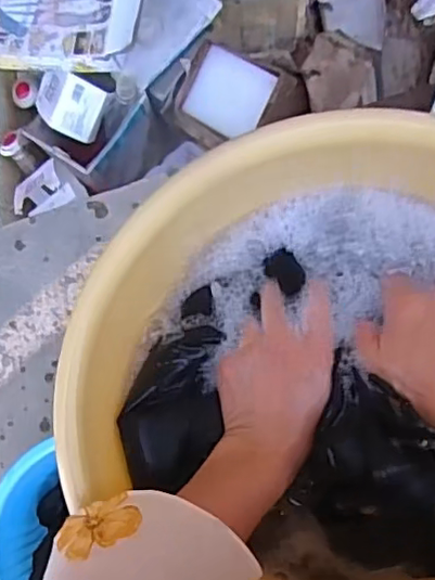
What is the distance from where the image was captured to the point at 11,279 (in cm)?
100.7

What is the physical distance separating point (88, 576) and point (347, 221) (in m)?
0.30

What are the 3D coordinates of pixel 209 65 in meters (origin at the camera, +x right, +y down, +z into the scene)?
(-0.016, -0.342, 1.127)

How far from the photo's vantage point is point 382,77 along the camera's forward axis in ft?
4.66

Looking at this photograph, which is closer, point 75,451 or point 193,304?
point 75,451

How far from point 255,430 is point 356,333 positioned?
10.3cm

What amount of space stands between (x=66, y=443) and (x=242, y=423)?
0.424ft

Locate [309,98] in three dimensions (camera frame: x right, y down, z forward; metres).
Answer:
(0.141, -0.288, 1.118)

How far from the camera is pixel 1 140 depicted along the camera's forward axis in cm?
119.7

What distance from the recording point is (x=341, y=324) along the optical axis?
0.48 meters

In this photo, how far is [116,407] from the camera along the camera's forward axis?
470 millimetres

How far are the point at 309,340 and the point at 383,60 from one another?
1095mm

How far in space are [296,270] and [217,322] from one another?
6.8 centimetres

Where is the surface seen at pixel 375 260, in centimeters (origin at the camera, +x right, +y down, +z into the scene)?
(11.1, -1.6, 48.0)

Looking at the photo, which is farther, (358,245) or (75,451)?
(358,245)

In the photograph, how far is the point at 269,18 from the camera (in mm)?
1339

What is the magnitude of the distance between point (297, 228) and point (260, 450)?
0.16 metres

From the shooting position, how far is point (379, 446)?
419 mm

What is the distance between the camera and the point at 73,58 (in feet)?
3.59

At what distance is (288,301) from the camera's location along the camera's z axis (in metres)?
0.48
